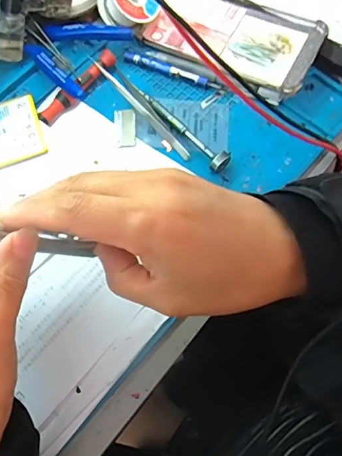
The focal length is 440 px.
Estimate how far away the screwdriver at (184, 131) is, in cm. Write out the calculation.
Edge pixels: (140, 90), (222, 171)
True span across the line of sight ≈ 10.5 cm
Span in the image = √((222 - 140)² + (171 - 90)²) = 115 px
Distance = focal length × true span / span in the image = 440 × 10.5 / 115 = 40.2 cm
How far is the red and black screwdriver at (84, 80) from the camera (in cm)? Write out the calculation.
Edge pixels: (41, 121), (114, 55)
True span across the line of sight ≈ 9.2 cm
Span in the image = √((114 - 41)² + (121 - 55)²) = 98 px
Distance = focal length × true span / span in the image = 440 × 9.2 / 98 = 41.3 cm
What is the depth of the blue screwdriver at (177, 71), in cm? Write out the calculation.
Edge pixels: (123, 54), (222, 87)
True span across the line of sight ≈ 10.0 cm
Span in the image = √((222 - 123)² + (87 - 54)²) = 104 px
Distance = focal length × true span / span in the image = 440 × 10.0 / 104 = 42.3 cm
